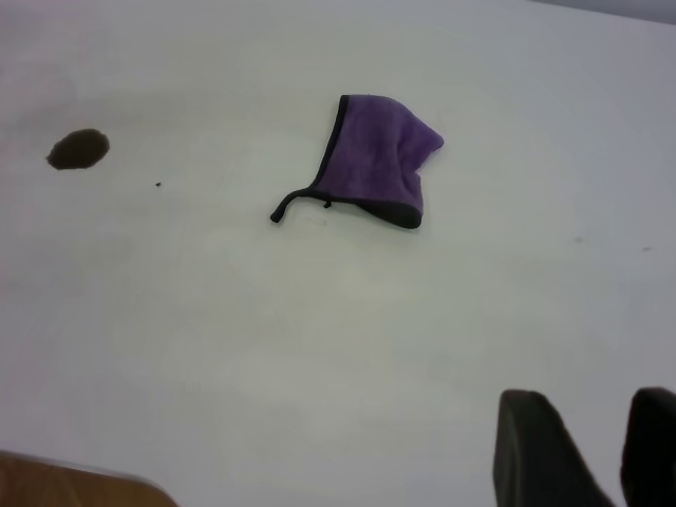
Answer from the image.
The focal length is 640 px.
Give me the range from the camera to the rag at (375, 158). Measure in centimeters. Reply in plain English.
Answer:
The rag at (375, 158) is at a depth of 57.2 centimeters.
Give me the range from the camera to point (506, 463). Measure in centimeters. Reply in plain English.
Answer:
From the viewpoint of this photo, point (506, 463) is 11.4 centimeters away.
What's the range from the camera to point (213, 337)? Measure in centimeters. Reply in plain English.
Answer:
The camera sees point (213, 337) at a depth of 50.0 centimeters.
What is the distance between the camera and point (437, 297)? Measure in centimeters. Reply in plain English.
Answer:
From the viewpoint of this photo, point (437, 297) is 52.6 centimeters away.
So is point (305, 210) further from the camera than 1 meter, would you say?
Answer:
Nope.
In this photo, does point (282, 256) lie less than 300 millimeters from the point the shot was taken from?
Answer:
Nope.
